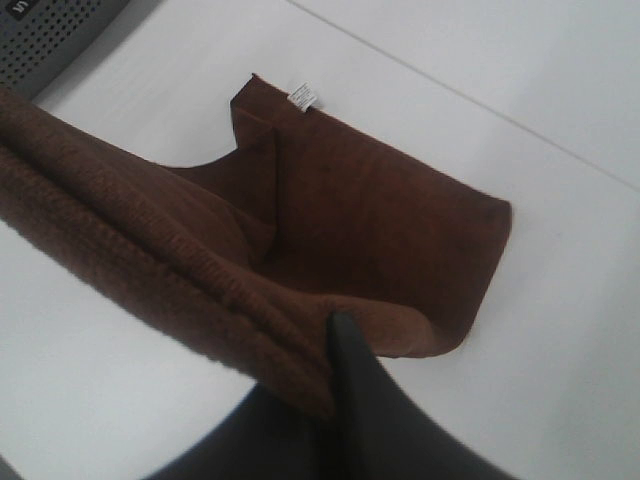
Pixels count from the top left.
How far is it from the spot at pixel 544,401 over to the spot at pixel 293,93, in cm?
39.0 cm
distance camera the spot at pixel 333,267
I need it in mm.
487 mm
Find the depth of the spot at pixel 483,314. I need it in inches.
18.2 in
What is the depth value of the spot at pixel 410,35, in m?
0.569 m
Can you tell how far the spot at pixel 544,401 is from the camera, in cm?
43.3 cm
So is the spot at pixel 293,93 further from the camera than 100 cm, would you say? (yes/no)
No
